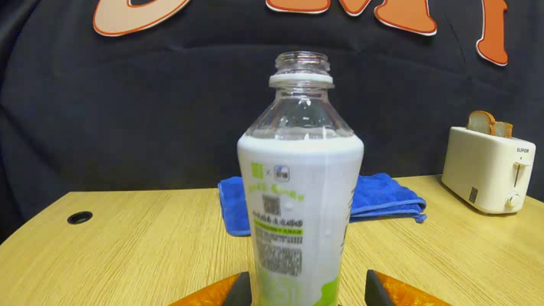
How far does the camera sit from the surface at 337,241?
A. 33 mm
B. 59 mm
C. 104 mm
C. 104 mm
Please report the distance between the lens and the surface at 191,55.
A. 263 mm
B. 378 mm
B. 378 mm
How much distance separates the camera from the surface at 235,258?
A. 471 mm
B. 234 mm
B. 234 mm
